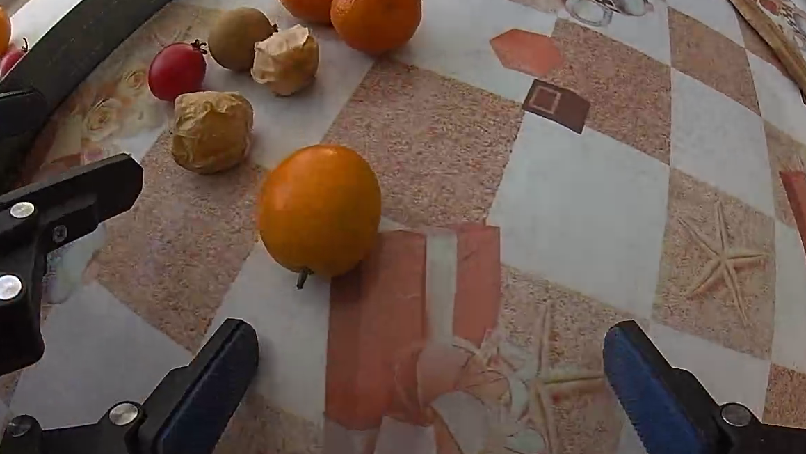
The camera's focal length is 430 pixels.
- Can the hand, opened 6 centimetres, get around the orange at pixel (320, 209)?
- Yes.
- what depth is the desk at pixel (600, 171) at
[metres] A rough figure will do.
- Around 0.15 metres.
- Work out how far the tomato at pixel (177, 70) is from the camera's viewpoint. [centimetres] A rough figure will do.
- It's 14 centimetres away.
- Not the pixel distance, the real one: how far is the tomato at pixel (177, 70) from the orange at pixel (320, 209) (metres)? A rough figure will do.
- About 0.09 metres apart.
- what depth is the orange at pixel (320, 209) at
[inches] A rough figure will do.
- It's roughly 4 inches from the lens.
